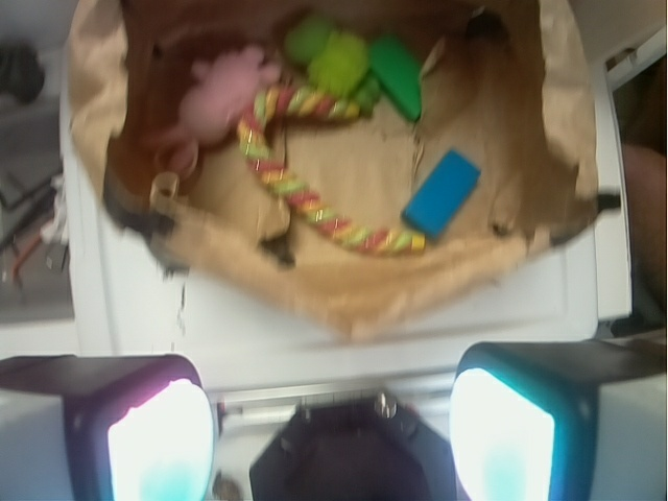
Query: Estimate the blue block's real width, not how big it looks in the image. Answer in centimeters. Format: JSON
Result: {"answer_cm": 3}
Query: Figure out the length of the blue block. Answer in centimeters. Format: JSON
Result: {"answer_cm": 7}
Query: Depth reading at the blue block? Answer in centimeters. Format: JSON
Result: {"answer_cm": 25}
